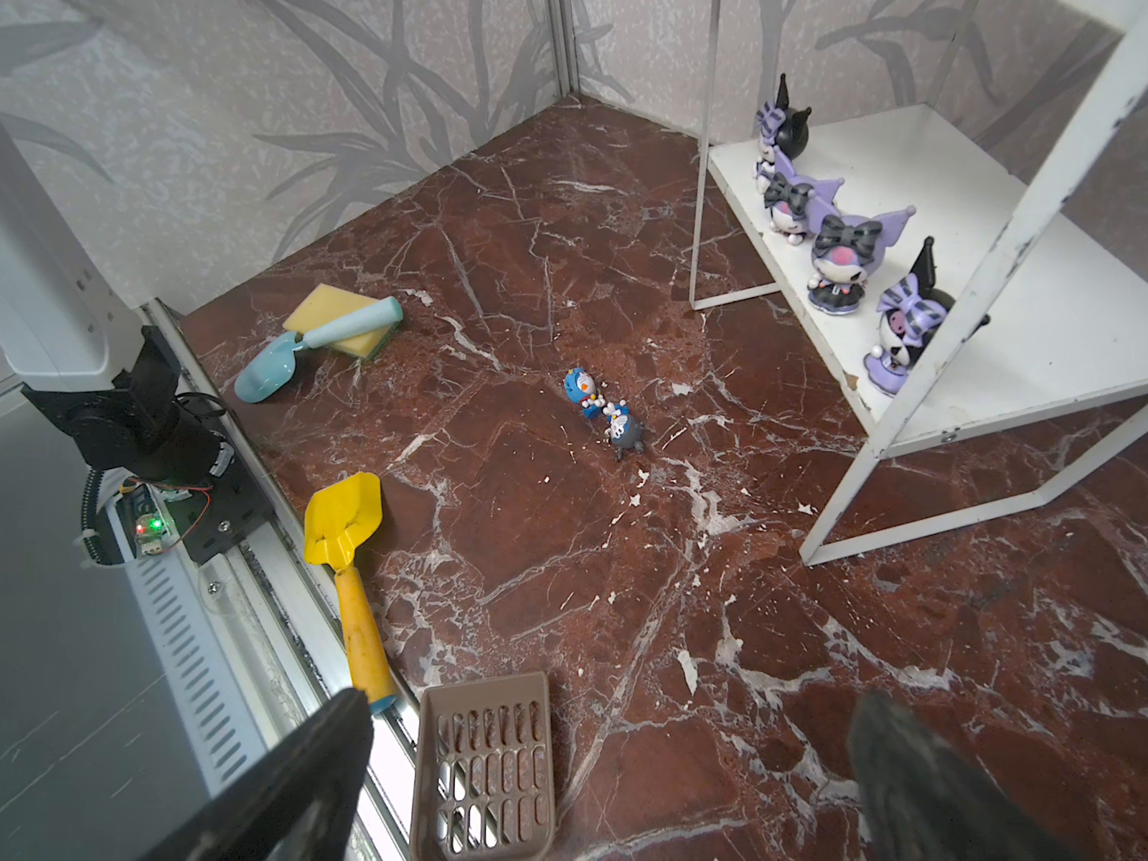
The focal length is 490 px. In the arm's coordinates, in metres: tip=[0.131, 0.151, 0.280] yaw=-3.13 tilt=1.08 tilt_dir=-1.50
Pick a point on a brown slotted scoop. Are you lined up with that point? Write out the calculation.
Brown slotted scoop: at (485, 755)
Where the gripper would land if lowered straight down: (643, 772)
Gap right in the picture ≈ -0.106 m
Gap up in the picture ≈ 0.010 m
Picture right, in the arm's axes = (cos(yaw), sin(yaw)) = (cos(-3.13), sin(-3.13)) = (-1.000, -0.012)
Picture up, in the arm's axes = (-sin(yaw), cos(yaw)) = (0.012, -1.000)
Move = gap right × picture right + gap up × picture up = -0.106 × (-1.000, -0.012) + 0.010 × (0.012, -1.000) = (0.106, -0.009) m
New position = tip + move = (0.131, 0.151) + (0.106, -0.009) = (0.237, 0.142) m
Length of the move = √(0.106² + (-0.009)²) = 0.106 m
Lined up (within 0.02 m)? 0.106 ≥ 0.02, so no
